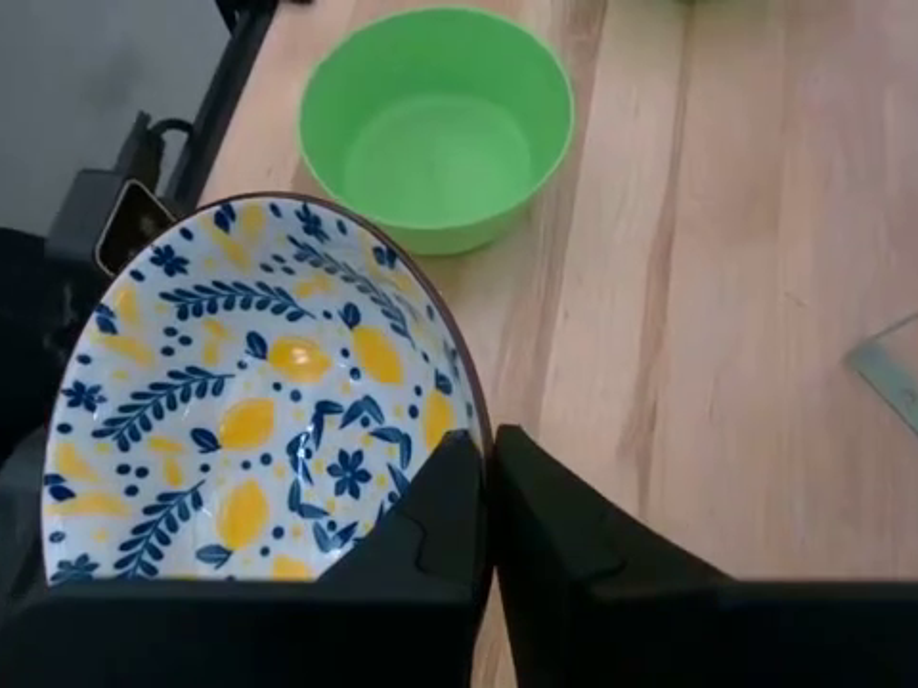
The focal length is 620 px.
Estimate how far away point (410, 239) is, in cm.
27.3
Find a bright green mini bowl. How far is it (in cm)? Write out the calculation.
Pixel: (438, 94)
Edge pixels: (336, 48), (538, 190)
Size in the image = √((538 − 336)² + (190 − 48)²) = 247 px
True size ≈ 11.7 cm
Depth = focal length × true size / size in the image = 620 × 11.7 / 247 = 29.4 cm
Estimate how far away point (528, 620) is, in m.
0.075
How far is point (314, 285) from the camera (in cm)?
16.7
